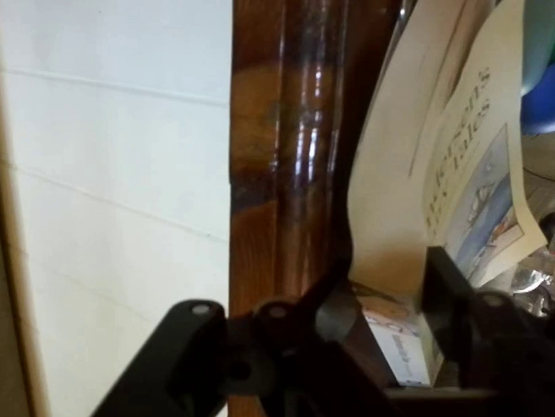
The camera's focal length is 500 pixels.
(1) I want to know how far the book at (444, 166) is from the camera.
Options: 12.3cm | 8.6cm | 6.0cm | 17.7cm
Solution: 17.7cm
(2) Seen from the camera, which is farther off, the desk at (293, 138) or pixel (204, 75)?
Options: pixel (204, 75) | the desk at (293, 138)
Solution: pixel (204, 75)
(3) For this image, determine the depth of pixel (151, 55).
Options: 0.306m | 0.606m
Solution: 0.306m
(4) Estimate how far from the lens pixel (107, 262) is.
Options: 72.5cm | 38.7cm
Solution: 38.7cm
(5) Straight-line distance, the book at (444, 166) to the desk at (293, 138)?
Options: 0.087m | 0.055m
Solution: 0.055m
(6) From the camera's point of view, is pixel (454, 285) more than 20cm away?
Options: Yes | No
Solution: No
